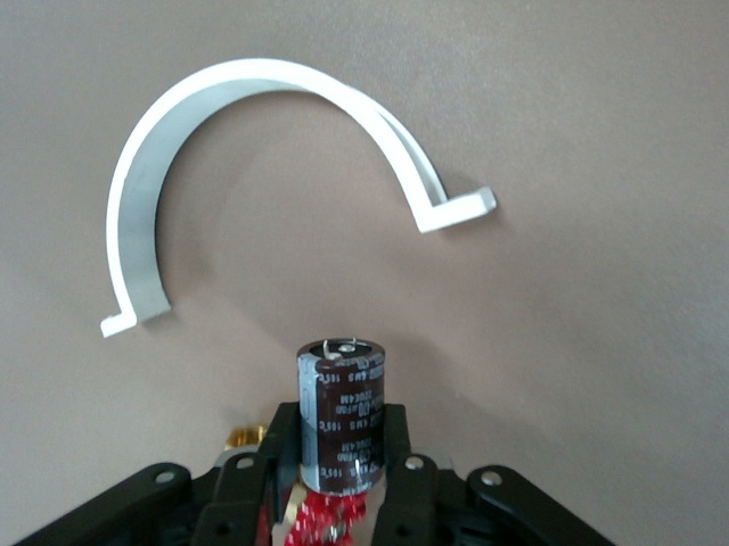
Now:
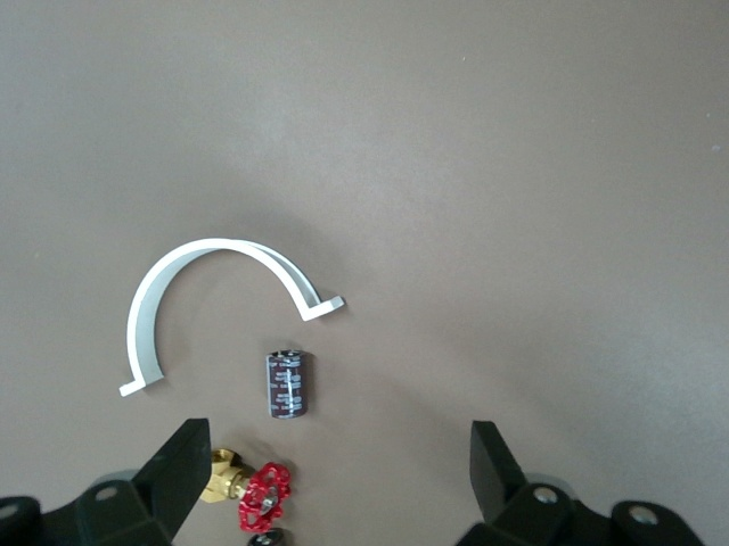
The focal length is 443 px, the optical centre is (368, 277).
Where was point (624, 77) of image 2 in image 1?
out of view
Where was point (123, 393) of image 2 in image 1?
[106, 332]
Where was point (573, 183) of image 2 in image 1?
out of view
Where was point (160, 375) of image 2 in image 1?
[164, 306]
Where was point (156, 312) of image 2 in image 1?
[158, 200]
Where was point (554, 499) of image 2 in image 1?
on the gripper
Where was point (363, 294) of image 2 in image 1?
[537, 187]
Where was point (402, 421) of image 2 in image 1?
[578, 427]
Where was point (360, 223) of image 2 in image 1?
[550, 36]
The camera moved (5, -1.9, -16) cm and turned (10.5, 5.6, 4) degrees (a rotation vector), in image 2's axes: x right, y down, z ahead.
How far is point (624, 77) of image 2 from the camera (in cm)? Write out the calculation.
Same point in image 1: out of view, so can't triangulate
Depth by eye ≈ 29.6 cm
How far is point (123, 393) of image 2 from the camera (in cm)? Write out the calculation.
Same point in image 1: (106, 332)
Lens distortion: small
With the camera's turn undone = (106, 332) rotated by (-10.5, -5.6, -4) degrees = (37, 447)
Parallax in x = 37 - 123 = -86 px
Pixels from centre = 37 - 368 = -331 px
Depth = (focal length * move right - pixels from centre * move ahead) / parallax = (443 * 5 - (-331) * (-16)) / (-86) = (2215 - 5296) / (-86) = -3081 / (-86) = 35.8 cm
